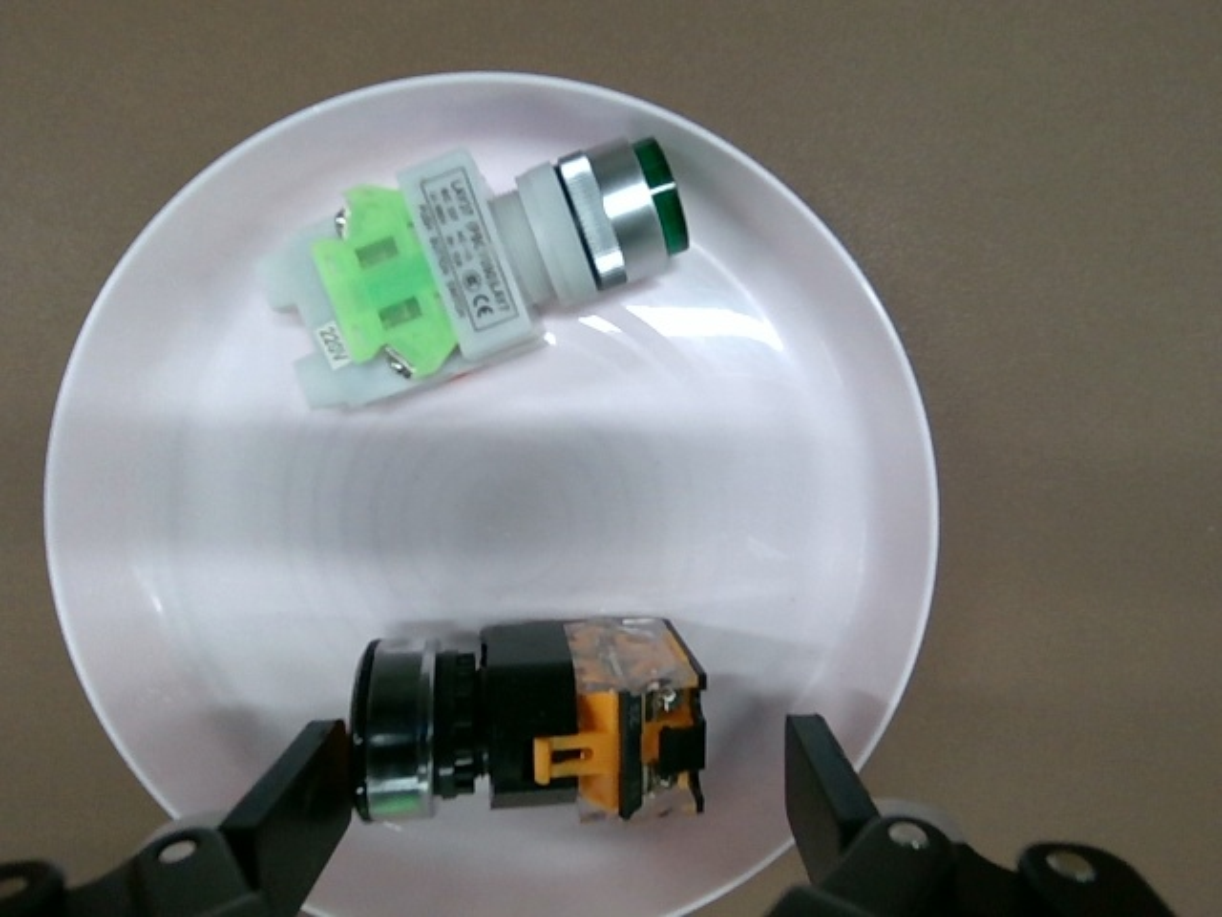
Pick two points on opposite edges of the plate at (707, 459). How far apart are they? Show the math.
Real span ≈ 18.1 cm
Edges: (46, 495), (934, 495)
Span in pixels = 934 − 46 = 888 px
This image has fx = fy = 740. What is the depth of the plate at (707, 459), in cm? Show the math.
Distance from the camera = focal length × real span / span in pixels = 740 × 18.1 / 888 = 15.1 cm
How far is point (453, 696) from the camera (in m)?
0.142
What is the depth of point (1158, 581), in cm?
17.1
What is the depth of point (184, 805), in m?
0.159
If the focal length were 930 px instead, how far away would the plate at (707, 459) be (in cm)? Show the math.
Distance from the camera = focal length × real span / span in pixels = 930 × 18.1 / 888 = 19.0 cm
